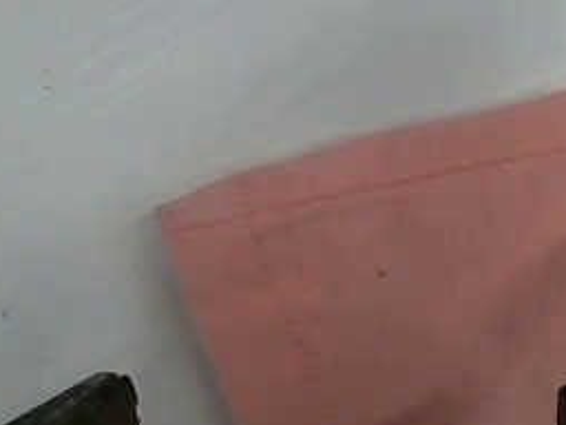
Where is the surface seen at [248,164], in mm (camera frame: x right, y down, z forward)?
(-7, -10, 185)

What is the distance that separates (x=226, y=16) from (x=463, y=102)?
5.2cm

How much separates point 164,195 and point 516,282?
7.6 cm

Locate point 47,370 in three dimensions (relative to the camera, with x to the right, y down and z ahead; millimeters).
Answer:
(-49, 34, 187)

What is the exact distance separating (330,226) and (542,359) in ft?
0.177

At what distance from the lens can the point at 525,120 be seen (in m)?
0.180

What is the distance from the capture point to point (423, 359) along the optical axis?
0.181m

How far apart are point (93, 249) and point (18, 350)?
0.088 ft

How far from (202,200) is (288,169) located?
0.019 meters

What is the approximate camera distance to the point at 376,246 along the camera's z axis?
0.181 meters

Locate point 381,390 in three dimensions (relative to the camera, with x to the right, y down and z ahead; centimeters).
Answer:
(2.1, 3.8, 18.1)

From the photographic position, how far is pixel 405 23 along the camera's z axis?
0.184 m

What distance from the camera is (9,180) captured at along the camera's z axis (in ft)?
0.617

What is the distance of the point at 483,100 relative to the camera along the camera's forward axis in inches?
7.20

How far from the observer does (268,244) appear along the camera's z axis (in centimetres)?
18.3

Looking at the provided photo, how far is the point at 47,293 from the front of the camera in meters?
0.187

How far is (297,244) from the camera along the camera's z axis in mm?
182
